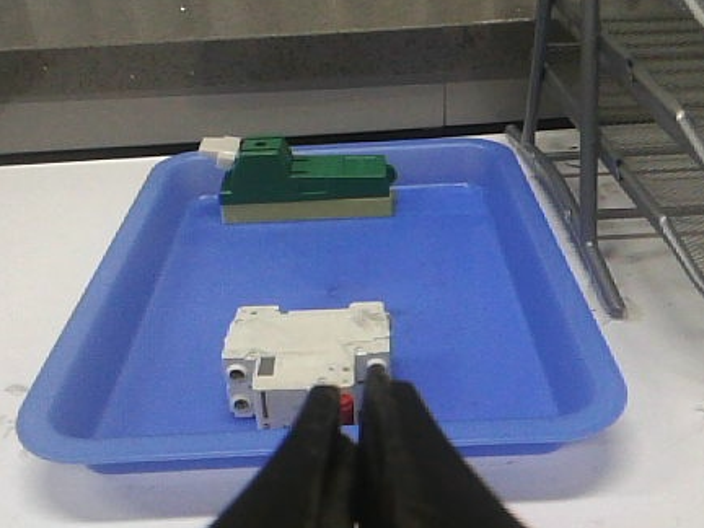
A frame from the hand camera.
Where along the depth axis is pixel [624, 245], counting from the camera (cm)? A rough figure will do. Answer in a sentence.
Answer: I'd estimate 51 cm.
Determine the distance from pixel [245, 178] to pixel [408, 333]. (Unit: cm) A rough figure will do. Tell me briefly.
Answer: Looks like 18 cm.
Check: pixel [344, 437] nearer than 26 cm to camera?
Answer: Yes.
Camera distance of pixel [85, 510] (cm)? A rough figure will do. Tell me briefly.
Answer: 34 cm, roughly.
Could you estimate how far pixel [245, 178] is from the camera (cm)? A rough figure will do. Tell me briefly.
Answer: 54 cm, roughly.
Camera-to-pixel [13, 471] range (cm)? A rough figure will do. Tell me briefly.
Answer: About 36 cm.
